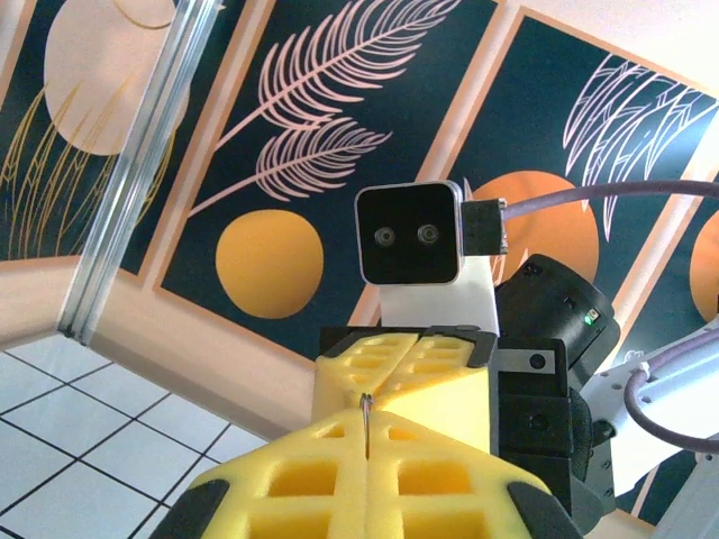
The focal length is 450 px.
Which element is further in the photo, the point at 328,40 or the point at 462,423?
the point at 328,40

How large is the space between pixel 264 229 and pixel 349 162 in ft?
0.565

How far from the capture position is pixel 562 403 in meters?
0.165

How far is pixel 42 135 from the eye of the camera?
1.745 feet

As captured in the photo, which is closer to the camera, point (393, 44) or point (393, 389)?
point (393, 389)

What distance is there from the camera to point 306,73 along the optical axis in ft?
2.227

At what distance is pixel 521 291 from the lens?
0.249 meters

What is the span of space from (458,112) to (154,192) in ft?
1.634

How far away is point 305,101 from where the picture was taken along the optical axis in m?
0.684

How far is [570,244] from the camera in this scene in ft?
2.195

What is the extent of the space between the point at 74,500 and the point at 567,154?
0.740m

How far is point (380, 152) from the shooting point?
68.1 centimetres

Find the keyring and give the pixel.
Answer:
(366, 413)

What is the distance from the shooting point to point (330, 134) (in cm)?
68.6

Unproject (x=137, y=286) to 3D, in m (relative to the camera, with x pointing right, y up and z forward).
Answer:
(-0.367, -0.025, 0.739)

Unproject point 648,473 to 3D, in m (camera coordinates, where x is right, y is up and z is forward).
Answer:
(0.460, -0.318, 0.694)

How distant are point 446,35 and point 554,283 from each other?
546mm

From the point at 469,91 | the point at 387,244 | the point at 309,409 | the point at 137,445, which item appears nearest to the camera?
the point at 387,244
